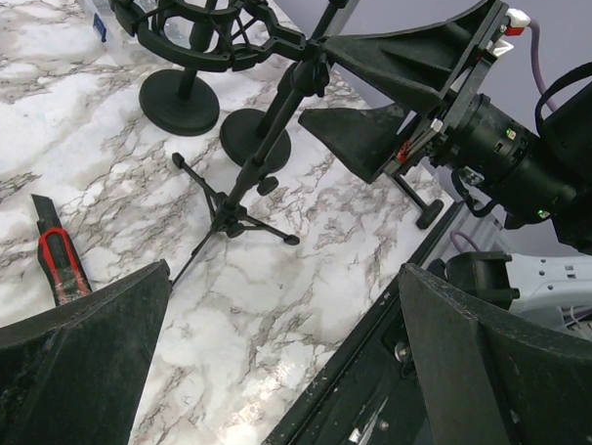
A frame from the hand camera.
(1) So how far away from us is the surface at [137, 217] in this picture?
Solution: Roughly 44.7 cm
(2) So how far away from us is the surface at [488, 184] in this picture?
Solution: Roughly 29.1 cm
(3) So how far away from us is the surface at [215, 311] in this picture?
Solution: Roughly 43.9 cm
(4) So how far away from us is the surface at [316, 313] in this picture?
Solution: Roughly 49.6 cm
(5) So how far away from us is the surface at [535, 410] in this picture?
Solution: Roughly 6.3 cm
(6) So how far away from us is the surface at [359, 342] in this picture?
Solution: Roughly 50.6 cm
